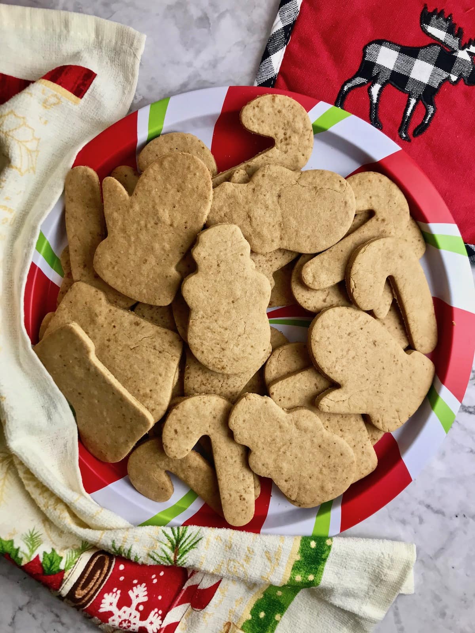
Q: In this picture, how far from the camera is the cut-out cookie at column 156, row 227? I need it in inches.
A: 15.2
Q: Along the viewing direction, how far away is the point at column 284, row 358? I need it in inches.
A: 16.2
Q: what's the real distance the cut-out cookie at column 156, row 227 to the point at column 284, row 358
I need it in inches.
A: 4.2
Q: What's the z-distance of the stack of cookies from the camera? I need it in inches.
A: 15.4
